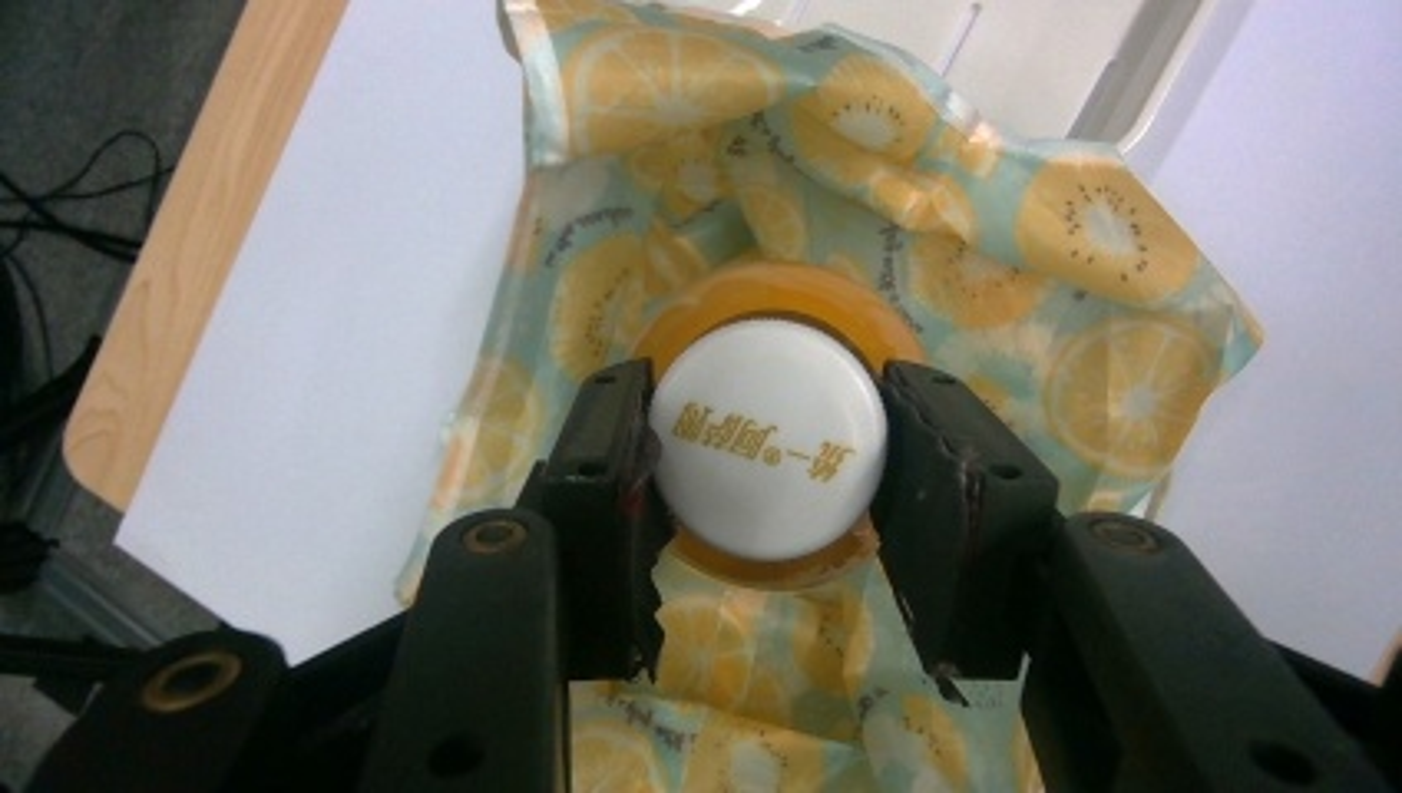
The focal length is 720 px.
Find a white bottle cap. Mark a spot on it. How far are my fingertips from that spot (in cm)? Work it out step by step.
Where the fingertips would meet: pixel (761, 444), depth: about 11.4 cm
White bottle cap: pixel (765, 421), depth: about 9.4 cm
Ahead = object depth - fingertip depth = 9.4 - 11.4 = -2.0 cm
Right of the fingertips: about -0.1 cm
Down from the fingertips: about -0.4 cm
Straight-line distance = sqrt(ahead^2 + right^2 + down^2) = sqrt((-2.0)^2 + (-0.1)^2 + (-0.4)^2) = 2.0 cm
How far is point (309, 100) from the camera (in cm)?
33.7
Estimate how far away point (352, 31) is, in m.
0.33
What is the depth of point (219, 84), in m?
0.37
